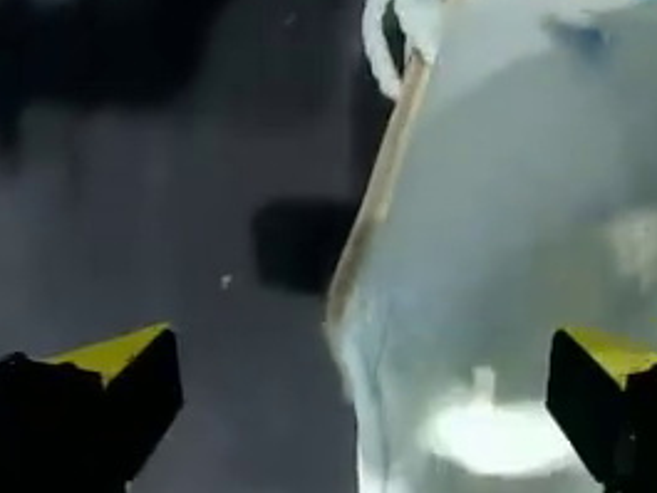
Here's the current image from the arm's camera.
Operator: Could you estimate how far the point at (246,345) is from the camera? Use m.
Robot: 0.225 m
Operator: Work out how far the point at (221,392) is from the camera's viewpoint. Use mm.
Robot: 235 mm
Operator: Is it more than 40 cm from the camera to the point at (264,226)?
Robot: no
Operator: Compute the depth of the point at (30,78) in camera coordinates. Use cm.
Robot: 23.8 cm
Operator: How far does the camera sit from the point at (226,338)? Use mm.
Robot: 227 mm
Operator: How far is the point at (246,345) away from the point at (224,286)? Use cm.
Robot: 2.8 cm
